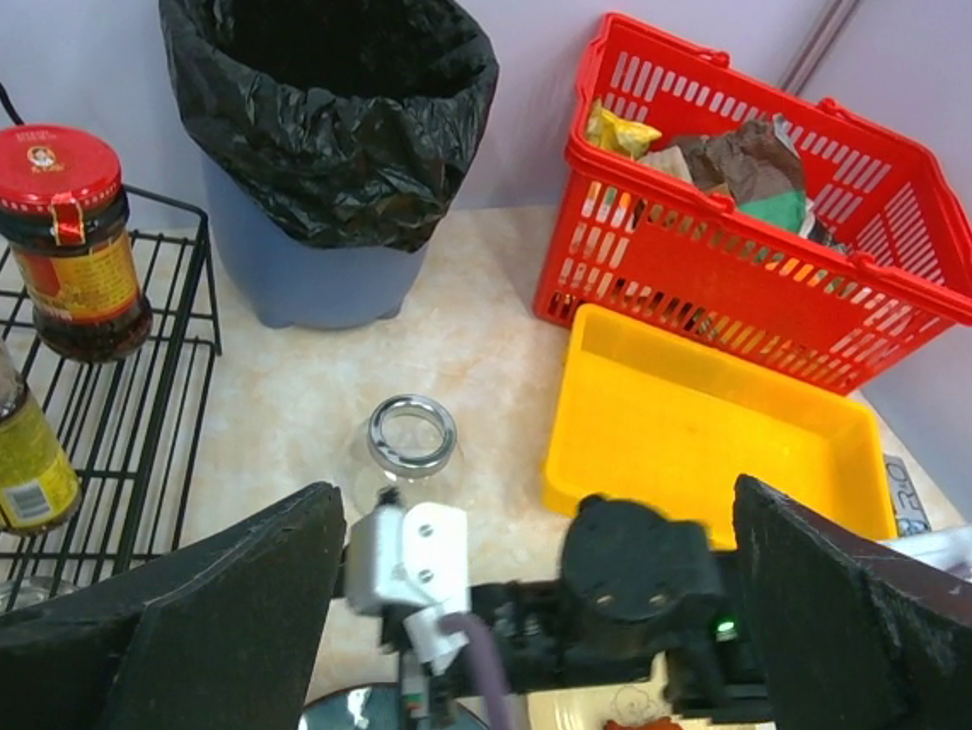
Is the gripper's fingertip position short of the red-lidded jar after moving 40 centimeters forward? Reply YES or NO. NO.
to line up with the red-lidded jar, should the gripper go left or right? Left.
